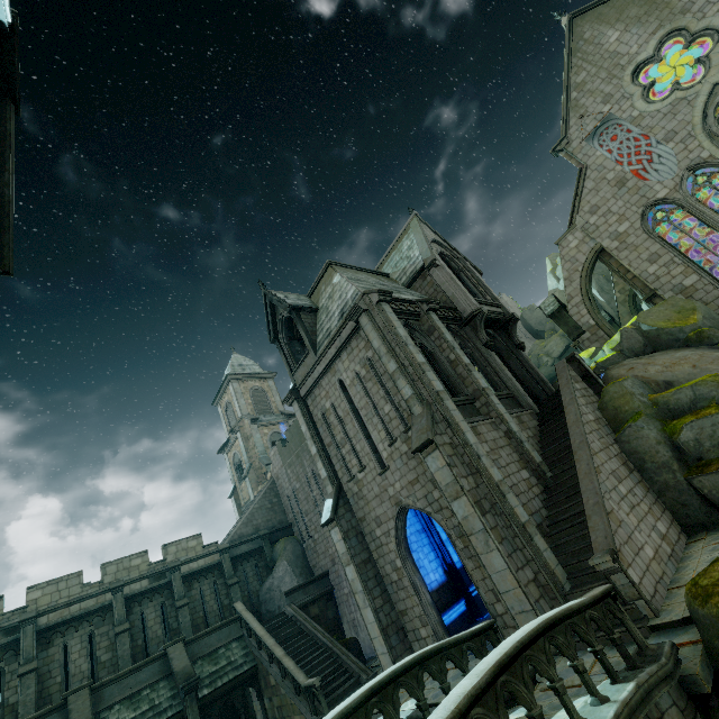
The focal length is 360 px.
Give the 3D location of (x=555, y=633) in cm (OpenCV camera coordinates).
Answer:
(306, 427, 561)

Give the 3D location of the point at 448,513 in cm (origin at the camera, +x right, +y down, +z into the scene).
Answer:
(308, 532, 1238)

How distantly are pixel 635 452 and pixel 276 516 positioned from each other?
22615 mm

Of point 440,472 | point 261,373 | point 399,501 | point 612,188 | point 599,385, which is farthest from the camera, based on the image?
point 261,373

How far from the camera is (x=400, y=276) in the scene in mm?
23109

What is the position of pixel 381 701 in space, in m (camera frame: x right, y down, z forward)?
(0.39, 6.14, 6.46)

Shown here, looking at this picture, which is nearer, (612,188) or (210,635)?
(210,635)

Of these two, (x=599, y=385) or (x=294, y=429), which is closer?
(x=599, y=385)

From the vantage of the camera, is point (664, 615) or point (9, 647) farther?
point (9, 647)

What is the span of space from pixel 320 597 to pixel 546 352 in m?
38.7

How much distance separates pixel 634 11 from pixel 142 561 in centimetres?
4273

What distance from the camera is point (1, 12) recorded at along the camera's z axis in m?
7.72

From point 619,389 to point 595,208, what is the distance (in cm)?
1433

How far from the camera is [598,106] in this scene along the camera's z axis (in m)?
22.4

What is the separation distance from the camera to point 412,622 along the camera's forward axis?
13586 mm

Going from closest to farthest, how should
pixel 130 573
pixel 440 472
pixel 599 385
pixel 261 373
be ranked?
pixel 440 472 < pixel 599 385 < pixel 130 573 < pixel 261 373

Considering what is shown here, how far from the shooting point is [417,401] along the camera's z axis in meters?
12.7

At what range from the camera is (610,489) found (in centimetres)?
1052

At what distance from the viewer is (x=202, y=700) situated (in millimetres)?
15242

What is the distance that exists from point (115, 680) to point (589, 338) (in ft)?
97.7

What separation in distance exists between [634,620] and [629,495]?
13.1ft

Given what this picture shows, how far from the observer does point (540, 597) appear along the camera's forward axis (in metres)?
9.62

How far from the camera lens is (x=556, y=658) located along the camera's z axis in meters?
8.80
